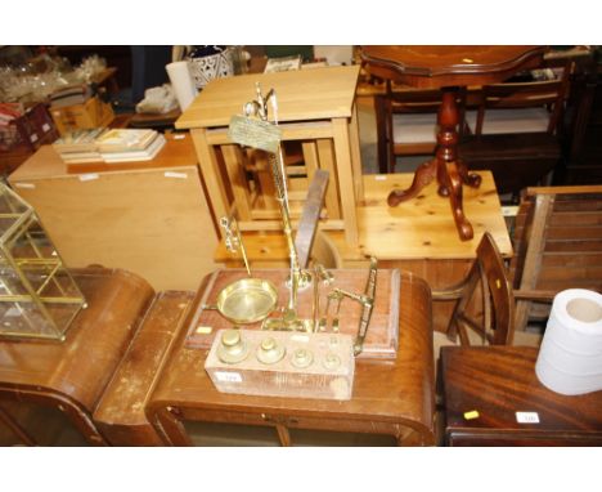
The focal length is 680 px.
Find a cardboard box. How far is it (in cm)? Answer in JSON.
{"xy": [82, 116], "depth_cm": 273.7}
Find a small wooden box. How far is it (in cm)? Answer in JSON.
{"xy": [286, 370], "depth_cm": 109.4}
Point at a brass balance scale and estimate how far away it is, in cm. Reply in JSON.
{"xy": [300, 277], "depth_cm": 129.2}
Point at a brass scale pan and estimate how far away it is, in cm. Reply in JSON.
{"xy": [247, 300], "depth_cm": 128.8}
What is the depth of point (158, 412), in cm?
122.7
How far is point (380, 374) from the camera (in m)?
1.16
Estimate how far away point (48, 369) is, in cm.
132.9
